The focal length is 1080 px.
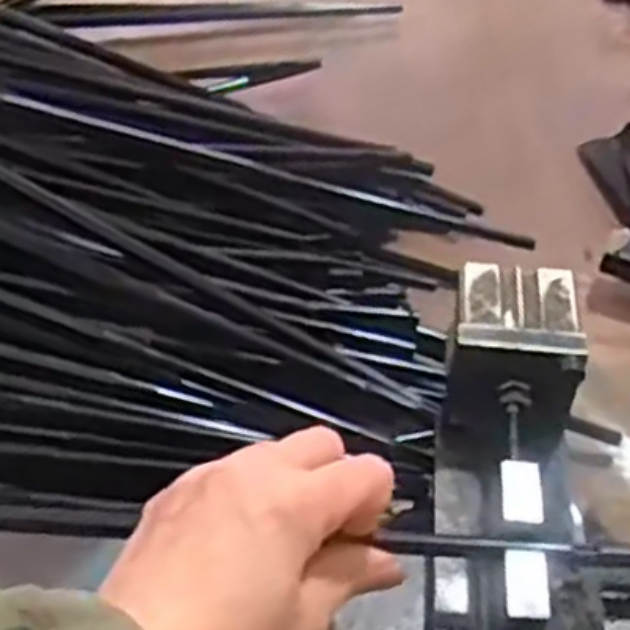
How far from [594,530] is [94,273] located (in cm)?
31.9

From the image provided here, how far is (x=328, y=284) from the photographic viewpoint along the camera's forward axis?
66.2 centimetres

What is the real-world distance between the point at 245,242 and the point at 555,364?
0.261 m

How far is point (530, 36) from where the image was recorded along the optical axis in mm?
966

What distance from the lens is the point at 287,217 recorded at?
692 millimetres

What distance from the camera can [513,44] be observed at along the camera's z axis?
0.960 metres

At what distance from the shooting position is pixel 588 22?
971 millimetres

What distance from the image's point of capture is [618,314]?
2.360 ft

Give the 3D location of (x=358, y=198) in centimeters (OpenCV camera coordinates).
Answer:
(2.9, -7.7, 72.5)

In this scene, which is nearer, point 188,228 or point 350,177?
point 188,228

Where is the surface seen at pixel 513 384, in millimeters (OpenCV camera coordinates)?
(88, 31, 477)

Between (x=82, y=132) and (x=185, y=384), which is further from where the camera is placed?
(x=82, y=132)

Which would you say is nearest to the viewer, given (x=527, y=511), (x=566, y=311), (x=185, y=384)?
(x=527, y=511)

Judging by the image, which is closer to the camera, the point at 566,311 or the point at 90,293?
the point at 566,311

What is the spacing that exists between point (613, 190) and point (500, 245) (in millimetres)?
133

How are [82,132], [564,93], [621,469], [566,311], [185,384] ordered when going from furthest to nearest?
[564,93] > [82,132] > [621,469] > [185,384] > [566,311]

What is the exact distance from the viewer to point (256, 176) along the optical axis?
2.312 ft

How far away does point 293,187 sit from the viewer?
70.8cm

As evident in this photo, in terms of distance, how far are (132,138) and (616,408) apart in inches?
13.80

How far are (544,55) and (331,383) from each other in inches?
19.79

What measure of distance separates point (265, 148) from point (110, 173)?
105 millimetres

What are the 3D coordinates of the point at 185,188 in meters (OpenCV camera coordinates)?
(-0.081, -0.079, 0.689)

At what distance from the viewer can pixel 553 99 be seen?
88.7 cm
